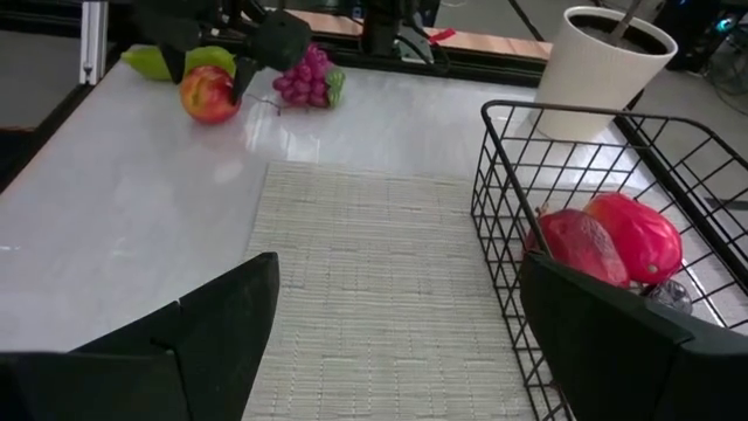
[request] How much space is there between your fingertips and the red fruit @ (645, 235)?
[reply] Estimated at 302 millimeters.
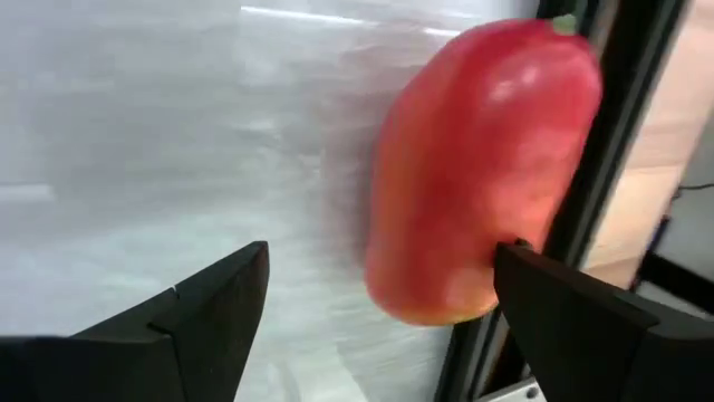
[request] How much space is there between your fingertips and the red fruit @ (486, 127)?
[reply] Estimated at 47 millimeters.
